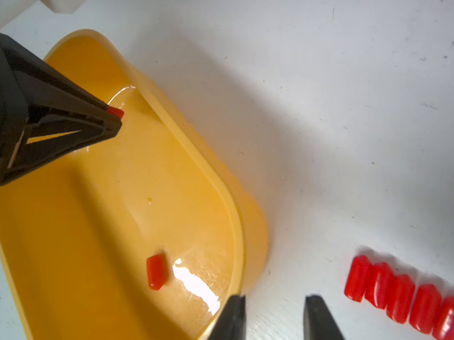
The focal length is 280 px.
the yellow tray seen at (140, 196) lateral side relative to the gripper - Left.
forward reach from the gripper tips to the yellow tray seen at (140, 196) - 142 millimetres.
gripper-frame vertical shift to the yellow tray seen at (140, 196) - 55 millimetres down.
